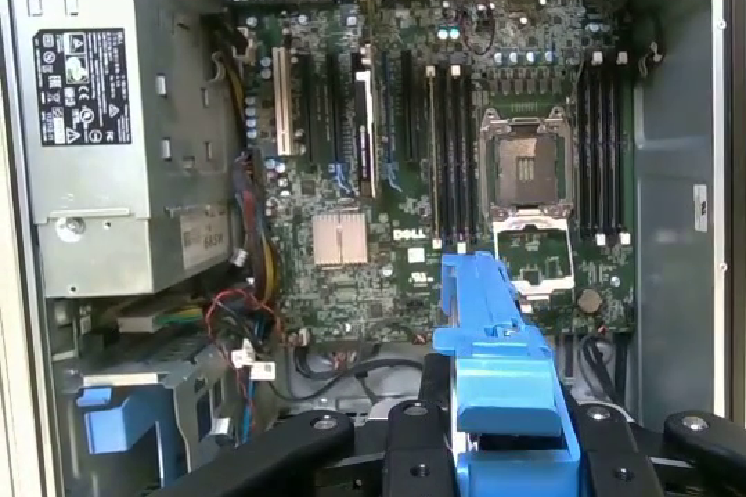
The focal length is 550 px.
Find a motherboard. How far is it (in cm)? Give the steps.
Pixel: (457, 121)
Endpoints: (263, 161), (631, 147)
Apparent span = √((631 - 263)² + (161 - 147)²) = 368 px
Physical span ≈ 31.1 cm
Depth = focal length × physical span / apparent span = 550 × 31.1 / 368 = 46.5 cm
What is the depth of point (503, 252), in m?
0.474
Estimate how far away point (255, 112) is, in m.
0.453
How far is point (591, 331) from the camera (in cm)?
48.7
